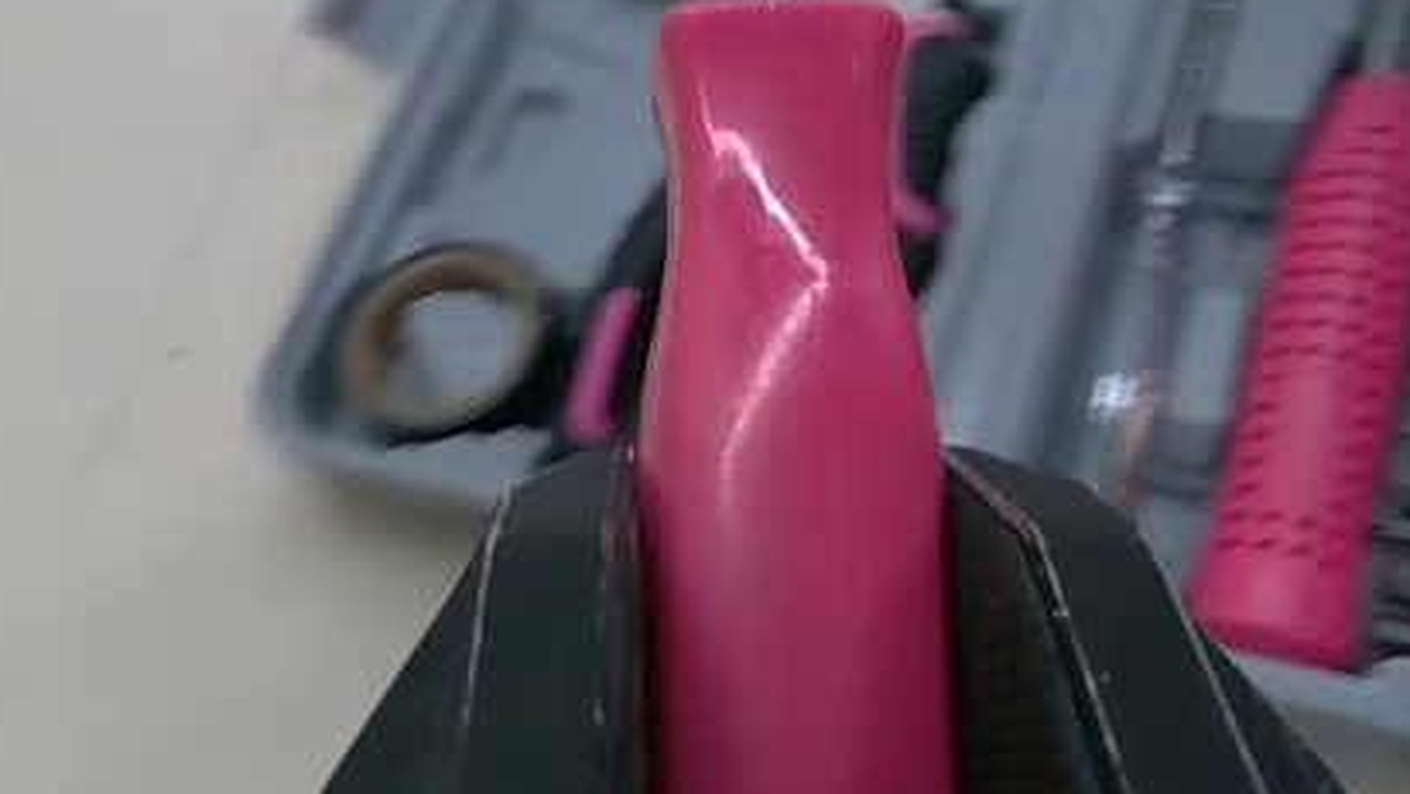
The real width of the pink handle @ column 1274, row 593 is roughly 2 cm.
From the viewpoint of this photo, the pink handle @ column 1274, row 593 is 18 cm away.
